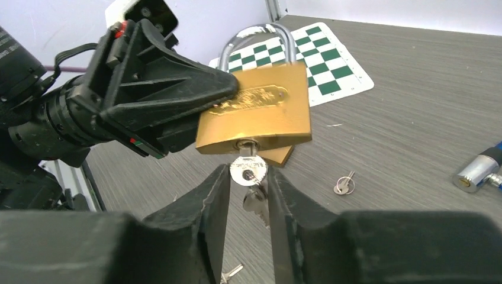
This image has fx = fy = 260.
How far does the TCP still need to travel forward to reach the level of the brass padlock at <264, 116>? Use a full sentence. -> The forward offset of the brass padlock at <264, 116> from the gripper's fingertips along the tool axis is 17 millimetres.
Is the gap between the fingertips and the key at <232, 271> smaller than 100 millimetres? -> Nope
distance left right from fingers to the brass padlock at <264, 116>? Use a full sentence. -> With respect to the gripper tips, the lateral displacement of the brass padlock at <264, 116> is 9 millimetres to the right.
